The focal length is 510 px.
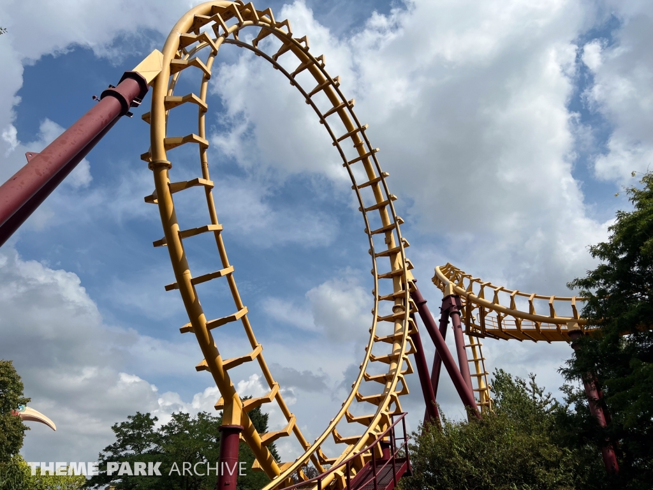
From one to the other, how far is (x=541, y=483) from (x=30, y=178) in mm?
10726

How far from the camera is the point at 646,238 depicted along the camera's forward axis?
11172 millimetres

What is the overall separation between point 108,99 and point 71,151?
1068 mm

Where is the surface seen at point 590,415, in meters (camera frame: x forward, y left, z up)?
(12.62, -6.57, -4.25)

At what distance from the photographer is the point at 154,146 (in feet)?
22.1

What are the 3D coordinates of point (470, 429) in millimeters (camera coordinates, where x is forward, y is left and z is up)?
(11500, -3280, -4192)

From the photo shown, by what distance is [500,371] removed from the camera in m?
23.2

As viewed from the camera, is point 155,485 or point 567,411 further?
point 155,485

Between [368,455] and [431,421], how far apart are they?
3.93 m

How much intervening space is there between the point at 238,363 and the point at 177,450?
2195 centimetres

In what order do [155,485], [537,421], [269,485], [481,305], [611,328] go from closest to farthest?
[269,485] → [611,328] → [537,421] → [481,305] → [155,485]

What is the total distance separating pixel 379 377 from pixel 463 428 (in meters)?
2.51

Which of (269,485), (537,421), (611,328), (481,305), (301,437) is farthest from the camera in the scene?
(481,305)

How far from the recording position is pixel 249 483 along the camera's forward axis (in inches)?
1104

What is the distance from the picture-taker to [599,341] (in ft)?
40.9

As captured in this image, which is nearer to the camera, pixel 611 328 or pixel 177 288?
pixel 177 288

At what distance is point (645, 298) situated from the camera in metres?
11.5

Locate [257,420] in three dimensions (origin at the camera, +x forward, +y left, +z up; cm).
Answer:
(3947, 539, -1369)

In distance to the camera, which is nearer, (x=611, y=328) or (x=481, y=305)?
(x=611, y=328)

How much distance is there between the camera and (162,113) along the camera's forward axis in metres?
6.92

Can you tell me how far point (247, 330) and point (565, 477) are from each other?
24.3 ft

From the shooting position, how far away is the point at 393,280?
1336 centimetres

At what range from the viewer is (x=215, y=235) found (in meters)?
8.70
